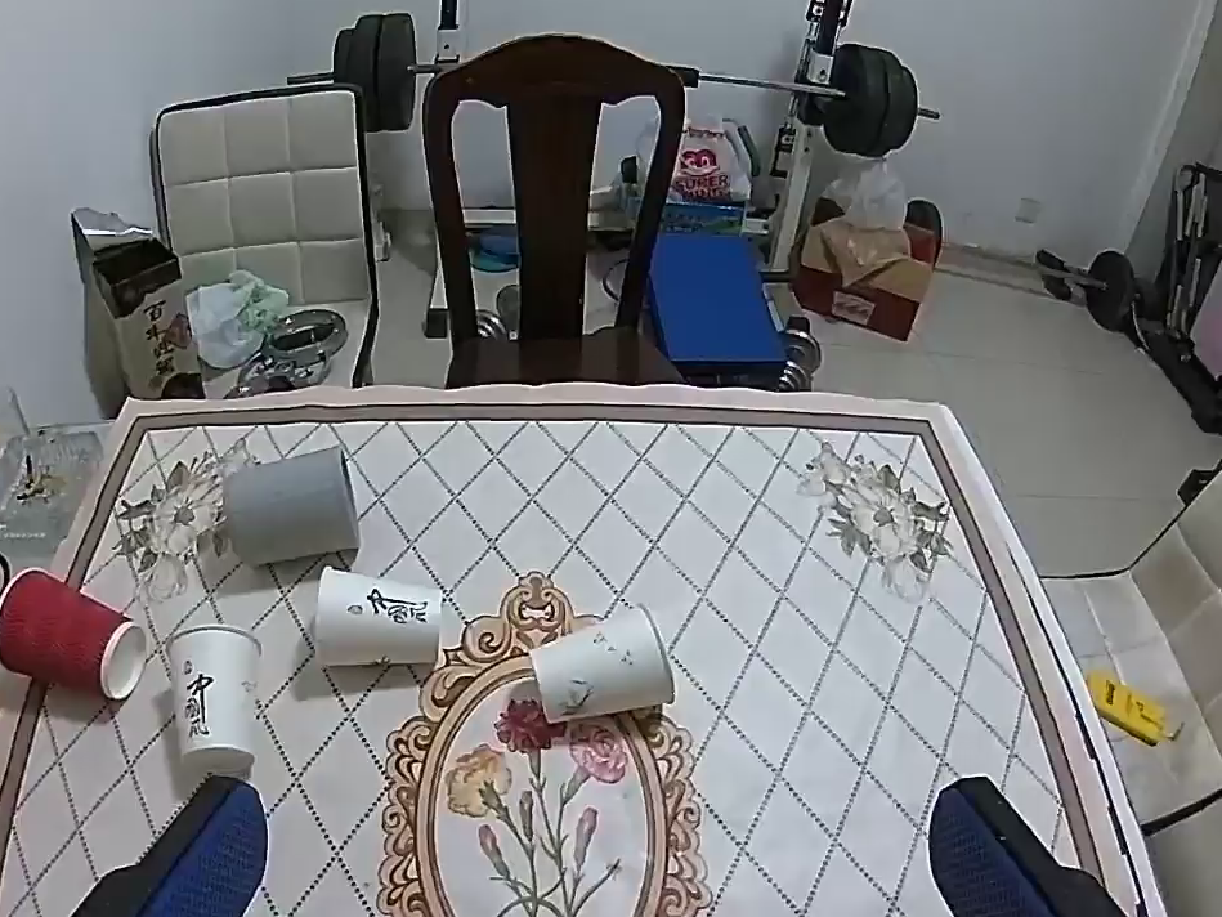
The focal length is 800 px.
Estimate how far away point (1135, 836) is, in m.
0.522
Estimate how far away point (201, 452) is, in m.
0.720
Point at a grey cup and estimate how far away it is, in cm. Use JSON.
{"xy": [285, 509], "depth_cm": 59.3}
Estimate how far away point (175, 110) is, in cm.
114.8
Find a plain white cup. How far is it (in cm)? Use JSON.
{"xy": [607, 666], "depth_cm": 53.5}
